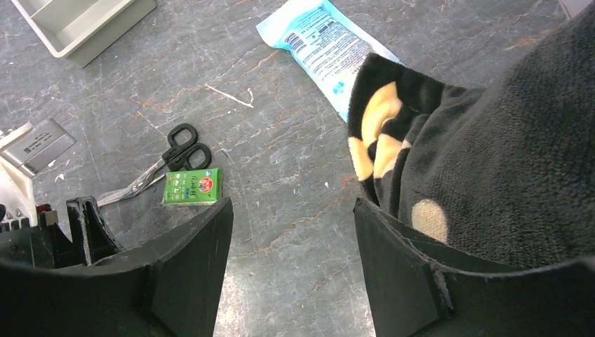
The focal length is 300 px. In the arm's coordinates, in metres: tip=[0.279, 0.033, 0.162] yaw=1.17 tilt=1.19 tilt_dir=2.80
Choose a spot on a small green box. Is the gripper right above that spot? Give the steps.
Small green box: pixel (193, 186)
Going straight down, the gripper lands at: (319, 232)
Error right in the picture ≈ -0.124 m
Error up in the picture ≈ 0.045 m
Picture right, in the arm's axes = (cos(yaw), sin(yaw)) = (cos(1.17), sin(1.17)) = (0.390, 0.921)
Picture up, in the arm's axes = (-sin(yaw), cos(yaw)) = (-0.921, 0.390)
Move = error right × picture right + error up × picture up = -0.124 × (0.390, 0.921) + 0.045 × (-0.921, 0.390) = (-0.090, -0.097) m
Goal = tip + move = (0.279, 0.033) + (-0.090, -0.097) = (0.189, -0.064) m
Length of the move = √((-0.090)² + (-0.097)²) = 0.132 m
Lined up (within 0.02 m)? 0.132 ≥ 0.02, so no
